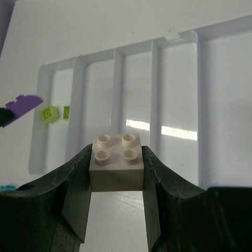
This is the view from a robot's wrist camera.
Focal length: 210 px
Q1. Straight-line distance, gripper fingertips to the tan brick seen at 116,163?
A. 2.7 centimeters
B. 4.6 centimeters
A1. A

